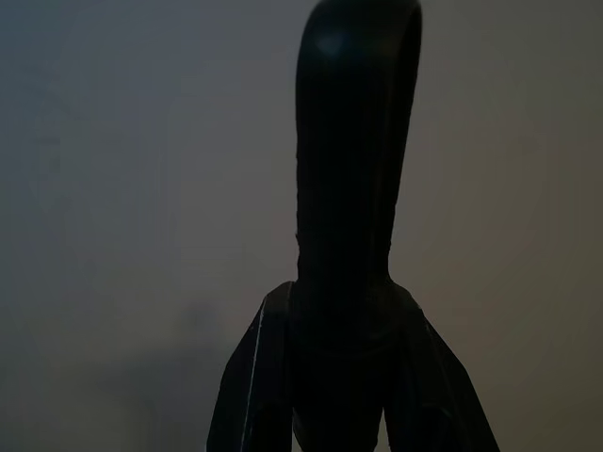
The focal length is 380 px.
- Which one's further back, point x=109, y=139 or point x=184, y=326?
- Point x=184, y=326
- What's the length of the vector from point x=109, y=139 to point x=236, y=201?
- 96 mm
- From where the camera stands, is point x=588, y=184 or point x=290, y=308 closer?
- Point x=290, y=308
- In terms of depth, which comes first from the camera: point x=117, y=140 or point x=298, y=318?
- Point x=298, y=318
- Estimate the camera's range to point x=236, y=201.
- 285 mm
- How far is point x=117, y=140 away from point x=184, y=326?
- 162 mm
